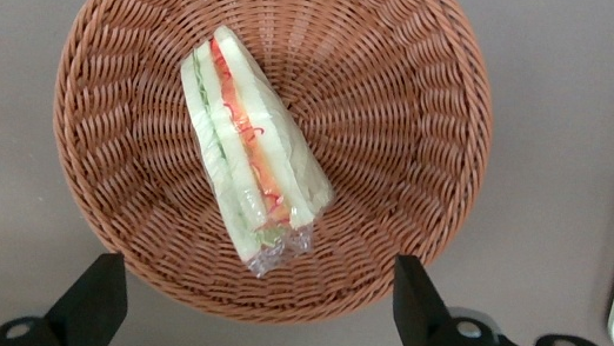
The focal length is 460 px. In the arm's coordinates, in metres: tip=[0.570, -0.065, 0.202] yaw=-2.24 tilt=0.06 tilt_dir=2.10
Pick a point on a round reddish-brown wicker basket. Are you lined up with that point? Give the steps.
Round reddish-brown wicker basket: pixel (360, 39)
Spot straight below the gripper: (277, 175)
Gap right in the image ≈ 0.056 m
Gap up in the image ≈ 0.067 m
Image right, in the arm's axes = (cos(yaw), sin(yaw)) = (cos(-2.24), sin(-2.24)) = (-0.620, -0.784)
Image up, in the arm's axes = (-sin(yaw), cos(yaw)) = (0.784, -0.620)
Move = gap right × image right + gap up × image up = 0.056 × (-0.620, -0.784) + 0.067 × (0.784, -0.620) = (0.018, -0.085) m
Goal = tip + move = (0.570, -0.065) + (0.018, -0.085) = (0.588, -0.150) m
Distance to move = √(0.018² + (-0.085)²) = 0.087 m
Lined up (within 0.02 m)? 0.087 ≥ 0.02, so no
